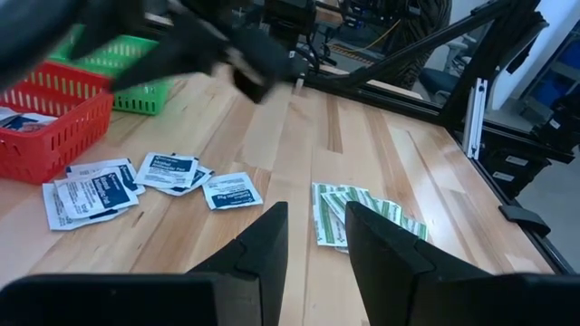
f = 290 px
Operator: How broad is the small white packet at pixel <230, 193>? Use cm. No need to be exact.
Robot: 5
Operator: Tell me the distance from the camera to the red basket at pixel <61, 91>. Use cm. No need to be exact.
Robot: 29
